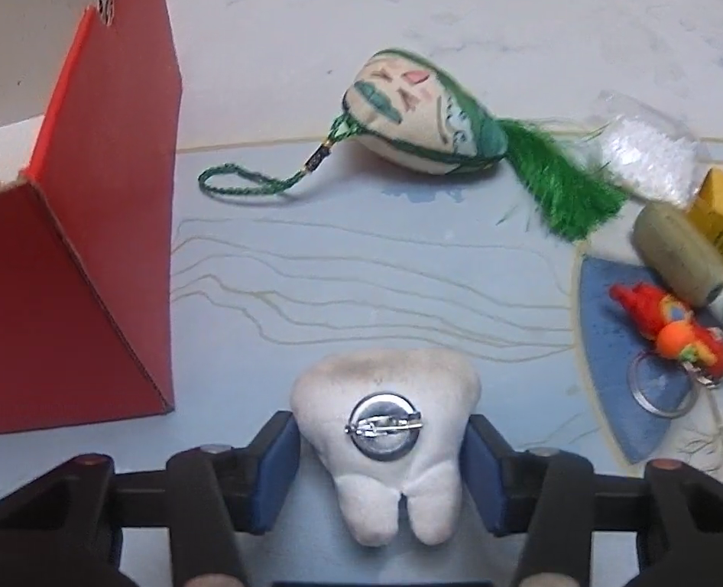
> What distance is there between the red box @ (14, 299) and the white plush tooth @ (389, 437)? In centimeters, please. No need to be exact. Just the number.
10
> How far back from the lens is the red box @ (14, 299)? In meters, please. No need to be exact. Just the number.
0.12
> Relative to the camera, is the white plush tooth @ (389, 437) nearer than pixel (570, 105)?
Yes
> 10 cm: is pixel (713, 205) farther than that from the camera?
Yes
